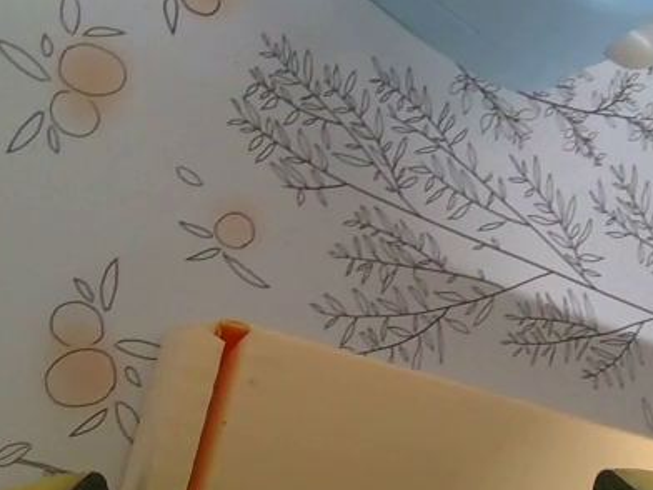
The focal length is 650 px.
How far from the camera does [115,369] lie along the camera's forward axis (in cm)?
12.6

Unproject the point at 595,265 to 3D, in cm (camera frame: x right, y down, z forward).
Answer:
(7.4, 0.6, 17.7)

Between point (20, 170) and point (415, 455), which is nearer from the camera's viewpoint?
point (415, 455)

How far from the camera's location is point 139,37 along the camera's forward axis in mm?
138

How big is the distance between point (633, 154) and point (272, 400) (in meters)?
0.15

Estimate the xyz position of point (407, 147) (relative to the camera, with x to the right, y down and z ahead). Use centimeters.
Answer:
(2.0, -2.4, 16.0)

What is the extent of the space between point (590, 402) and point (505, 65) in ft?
0.30

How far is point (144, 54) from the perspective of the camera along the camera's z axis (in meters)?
0.14

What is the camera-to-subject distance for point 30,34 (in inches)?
5.11

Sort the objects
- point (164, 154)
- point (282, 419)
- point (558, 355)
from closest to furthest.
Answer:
point (282, 419), point (164, 154), point (558, 355)

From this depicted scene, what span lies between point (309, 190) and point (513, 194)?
0.06 meters

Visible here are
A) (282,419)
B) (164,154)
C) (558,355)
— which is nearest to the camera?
(282,419)

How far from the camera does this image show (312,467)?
9.4 centimetres

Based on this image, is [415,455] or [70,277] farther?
[70,277]

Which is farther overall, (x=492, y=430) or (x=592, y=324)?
(x=592, y=324)

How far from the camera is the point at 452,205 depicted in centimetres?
16.2

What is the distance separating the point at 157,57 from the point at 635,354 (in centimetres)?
14.6

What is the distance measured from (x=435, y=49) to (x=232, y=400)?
112 mm

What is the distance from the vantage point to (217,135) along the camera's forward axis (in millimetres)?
141

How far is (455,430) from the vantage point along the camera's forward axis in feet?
0.34

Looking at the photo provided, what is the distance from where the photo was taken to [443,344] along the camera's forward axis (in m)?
0.15

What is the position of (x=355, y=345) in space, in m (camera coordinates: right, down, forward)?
(0.007, 0.023, 0.146)

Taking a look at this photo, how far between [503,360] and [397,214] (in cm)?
4.6
